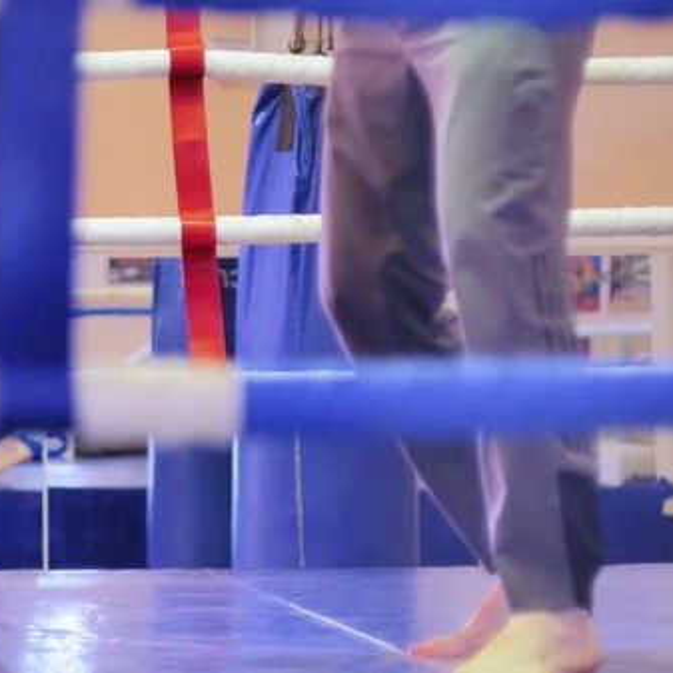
viewer distance to the gray track pants at [484, 238] - 3.3 m
object width the gray track pants at [484, 238] - 0.4 m
